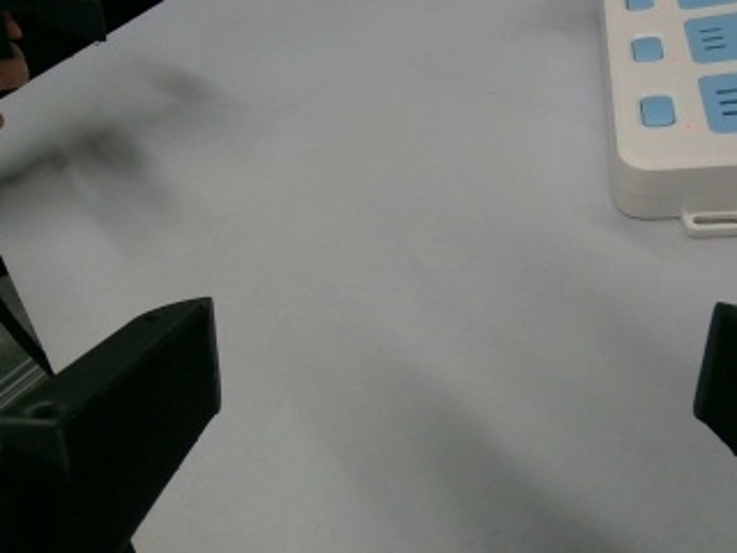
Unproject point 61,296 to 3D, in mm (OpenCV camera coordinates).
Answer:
(-169, 11, 288)

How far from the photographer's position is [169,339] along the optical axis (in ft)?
0.26

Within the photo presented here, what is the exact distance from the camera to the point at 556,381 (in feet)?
0.55

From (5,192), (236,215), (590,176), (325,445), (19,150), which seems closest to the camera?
(325,445)

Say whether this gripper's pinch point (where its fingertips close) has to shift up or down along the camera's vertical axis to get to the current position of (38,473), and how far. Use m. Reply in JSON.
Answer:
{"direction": "down", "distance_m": 0.016}

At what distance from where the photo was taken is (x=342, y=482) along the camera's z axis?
0.569ft

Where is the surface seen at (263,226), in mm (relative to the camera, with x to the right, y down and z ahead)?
(-54, -26, 266)

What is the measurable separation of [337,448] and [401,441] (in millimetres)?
24

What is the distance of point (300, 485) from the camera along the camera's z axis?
0.585ft

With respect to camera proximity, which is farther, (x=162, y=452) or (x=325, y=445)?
(x=325, y=445)

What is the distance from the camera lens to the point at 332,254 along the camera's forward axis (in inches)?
9.35

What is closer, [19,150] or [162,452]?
[162,452]

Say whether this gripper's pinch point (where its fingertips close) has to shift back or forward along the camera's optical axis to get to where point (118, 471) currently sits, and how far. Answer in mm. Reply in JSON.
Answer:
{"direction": "back", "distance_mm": 43}

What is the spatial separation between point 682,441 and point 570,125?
0.501 ft

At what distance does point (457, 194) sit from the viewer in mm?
233

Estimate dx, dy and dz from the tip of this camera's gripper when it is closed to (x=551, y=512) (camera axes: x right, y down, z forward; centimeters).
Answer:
(3.8, 6.4, 3.4)

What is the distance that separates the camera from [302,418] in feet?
0.63

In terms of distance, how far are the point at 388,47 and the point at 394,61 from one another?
18 mm

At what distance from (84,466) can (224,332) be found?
17.2 centimetres

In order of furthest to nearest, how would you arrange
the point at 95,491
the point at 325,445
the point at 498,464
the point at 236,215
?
the point at 236,215 → the point at 325,445 → the point at 498,464 → the point at 95,491

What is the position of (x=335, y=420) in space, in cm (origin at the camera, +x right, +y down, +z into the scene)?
(-1.2, 5.4, 18.8)

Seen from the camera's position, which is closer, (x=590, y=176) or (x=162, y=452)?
(x=162, y=452)

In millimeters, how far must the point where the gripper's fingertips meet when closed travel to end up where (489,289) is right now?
92

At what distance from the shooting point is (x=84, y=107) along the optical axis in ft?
1.41

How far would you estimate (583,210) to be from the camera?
20.4 centimetres

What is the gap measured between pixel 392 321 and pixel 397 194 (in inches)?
2.84

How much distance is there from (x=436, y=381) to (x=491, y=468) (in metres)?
0.04
